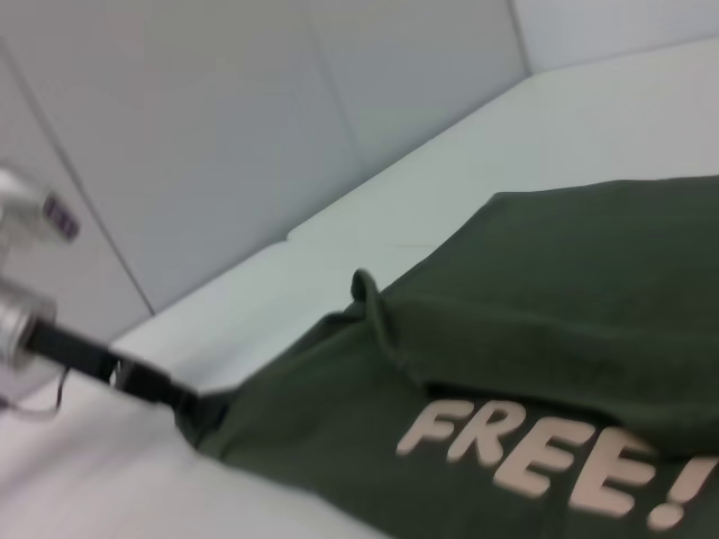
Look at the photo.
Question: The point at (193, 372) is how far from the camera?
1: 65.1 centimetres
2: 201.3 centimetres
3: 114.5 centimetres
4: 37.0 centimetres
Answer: 1

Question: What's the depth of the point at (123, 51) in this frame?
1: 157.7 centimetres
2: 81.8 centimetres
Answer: 2

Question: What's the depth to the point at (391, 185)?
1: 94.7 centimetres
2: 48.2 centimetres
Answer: 1

